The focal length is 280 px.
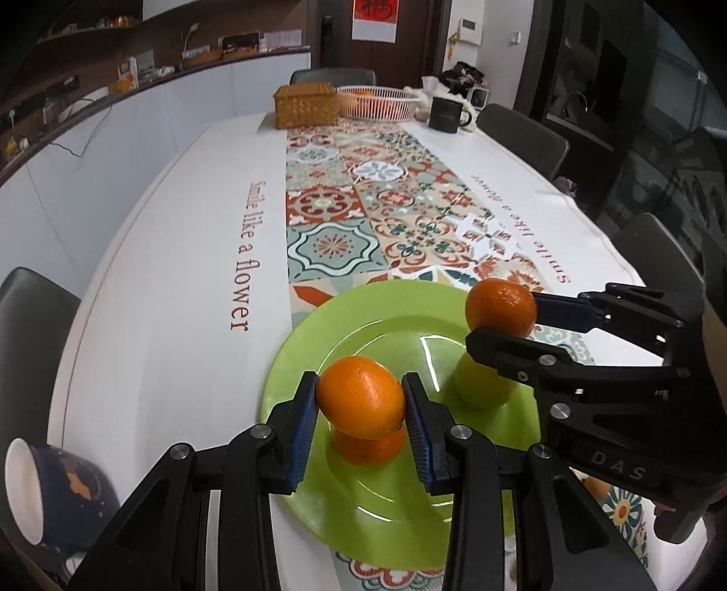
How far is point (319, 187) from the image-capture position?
37.5 centimetres

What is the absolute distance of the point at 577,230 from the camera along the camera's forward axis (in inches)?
15.06

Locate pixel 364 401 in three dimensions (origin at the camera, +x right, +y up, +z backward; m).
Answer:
(0.001, -0.032, -0.093)

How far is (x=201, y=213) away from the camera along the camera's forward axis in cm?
33.3

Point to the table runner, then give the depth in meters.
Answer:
(363, 204), 0.349 meters

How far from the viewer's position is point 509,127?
612mm

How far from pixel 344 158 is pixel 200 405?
1.448 feet

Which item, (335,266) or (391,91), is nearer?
(335,266)

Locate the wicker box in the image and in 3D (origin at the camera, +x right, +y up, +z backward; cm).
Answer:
(305, 105), at (-13.3, 48.8, -53.2)

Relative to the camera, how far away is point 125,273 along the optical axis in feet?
0.853

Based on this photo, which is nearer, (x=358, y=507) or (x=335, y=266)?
(x=358, y=507)

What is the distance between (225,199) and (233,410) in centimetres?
30.9

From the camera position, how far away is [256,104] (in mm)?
1245

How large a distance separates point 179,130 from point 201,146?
1.195 metres

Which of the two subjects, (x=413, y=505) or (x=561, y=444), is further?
(x=413, y=505)

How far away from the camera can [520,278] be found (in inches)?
11.11

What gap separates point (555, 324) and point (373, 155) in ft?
1.491

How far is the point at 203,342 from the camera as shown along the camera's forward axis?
21.3 cm

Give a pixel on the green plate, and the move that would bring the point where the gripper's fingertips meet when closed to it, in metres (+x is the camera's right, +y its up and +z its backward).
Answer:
(318,336), offset (-0.031, 0.015, -0.073)

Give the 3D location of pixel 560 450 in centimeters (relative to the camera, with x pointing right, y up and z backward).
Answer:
(6.1, -4.3, -6.1)
